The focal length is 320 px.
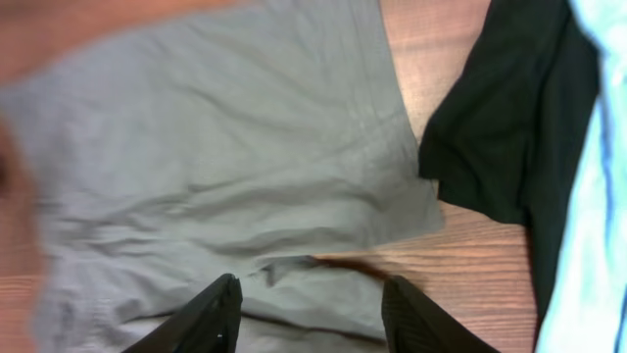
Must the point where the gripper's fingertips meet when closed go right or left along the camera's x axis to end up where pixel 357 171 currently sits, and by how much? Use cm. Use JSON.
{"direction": "right", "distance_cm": 5.1}

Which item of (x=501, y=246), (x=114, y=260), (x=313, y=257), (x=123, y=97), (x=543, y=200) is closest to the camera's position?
(x=543, y=200)

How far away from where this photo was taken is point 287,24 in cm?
34.9

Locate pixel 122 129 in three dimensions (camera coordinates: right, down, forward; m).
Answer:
(-0.247, -0.059, 0.416)

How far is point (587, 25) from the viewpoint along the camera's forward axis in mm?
266

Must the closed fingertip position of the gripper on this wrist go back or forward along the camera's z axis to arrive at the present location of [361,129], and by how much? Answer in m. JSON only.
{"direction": "forward", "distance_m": 0.246}

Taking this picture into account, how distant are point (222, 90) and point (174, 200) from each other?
153 millimetres

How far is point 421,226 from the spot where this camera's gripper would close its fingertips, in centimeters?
26.9

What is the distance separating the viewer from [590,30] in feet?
0.87

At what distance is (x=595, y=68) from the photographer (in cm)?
26.9

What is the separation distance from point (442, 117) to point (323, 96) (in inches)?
4.87

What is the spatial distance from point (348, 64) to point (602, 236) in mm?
286

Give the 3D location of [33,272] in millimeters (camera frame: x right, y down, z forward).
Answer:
(-423, 148, 481)

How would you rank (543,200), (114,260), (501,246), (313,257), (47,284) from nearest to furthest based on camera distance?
(543,200)
(501,246)
(313,257)
(114,260)
(47,284)

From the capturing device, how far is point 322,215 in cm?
36.1

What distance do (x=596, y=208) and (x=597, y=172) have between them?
3.3cm

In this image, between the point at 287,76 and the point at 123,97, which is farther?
the point at 123,97

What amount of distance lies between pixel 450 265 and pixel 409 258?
42mm

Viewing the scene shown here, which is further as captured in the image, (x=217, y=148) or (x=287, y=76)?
(x=217, y=148)

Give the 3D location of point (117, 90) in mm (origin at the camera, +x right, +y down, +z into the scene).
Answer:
(-253, -110, 412)

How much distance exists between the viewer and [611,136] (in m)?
0.26

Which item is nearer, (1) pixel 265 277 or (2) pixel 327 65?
(2) pixel 327 65

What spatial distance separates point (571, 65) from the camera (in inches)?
10.74

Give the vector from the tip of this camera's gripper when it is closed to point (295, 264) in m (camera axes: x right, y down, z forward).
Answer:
(-0.018, 0.070, 0.281)

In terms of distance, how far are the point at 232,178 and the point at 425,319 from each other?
34.1cm

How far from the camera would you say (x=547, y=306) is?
302mm

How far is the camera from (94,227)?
443 millimetres
